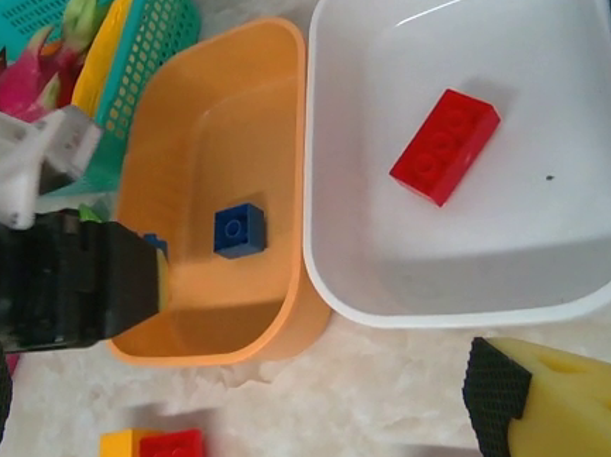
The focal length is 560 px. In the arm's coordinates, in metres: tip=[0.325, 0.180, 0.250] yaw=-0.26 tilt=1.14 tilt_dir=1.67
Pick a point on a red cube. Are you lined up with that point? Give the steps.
Red cube: pixel (459, 126)
Going straight down, the gripper lands at: (553, 452)
Error right in the image ≈ 0.003 m
Error up in the image ≈ 0.166 m
Image right, in the arm's axes = (cos(yaw), sin(yaw)) = (cos(-0.26), sin(-0.26)) = (0.966, -0.257)
Image up, in the arm's axes = (-sin(yaw), cos(yaw)) = (0.257, 0.966)
Move = error right × image right + error up × image up = 0.003 × (0.966, -0.257) + 0.166 × (0.257, 0.966) = (0.046, 0.160) m
Goal = tip + move = (0.325, 0.180) + (0.046, 0.160) = (0.371, 0.340) m
Distance to move = √(0.046² + 0.160²) = 0.166 m
Lined up (within 0.02 m)? 0.166 ≥ 0.02, so no
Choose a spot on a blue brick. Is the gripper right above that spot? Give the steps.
Blue brick: pixel (240, 229)
Going straight down, the gripper lands at: (553, 452)
Error right in the image ≈ -0.155 m
Error up in the image ≈ 0.147 m
Image right, in the arm's axes = (cos(yaw), sin(yaw)) = (cos(-0.26), sin(-0.26)) = (0.966, -0.257)
Image up, in the arm's axes = (-sin(yaw), cos(yaw)) = (0.257, 0.966)
Move = error right × image right + error up × image up = -0.155 × (0.966, -0.257) + 0.147 × (0.257, 0.966) = (-0.112, 0.182) m
Goal = tip + move = (0.325, 0.180) + (-0.112, 0.182) = (0.213, 0.362) m
Distance to move = √((-0.112)² + 0.182²) = 0.214 m
Lined up (within 0.02 m)? 0.214 ≥ 0.02, so no
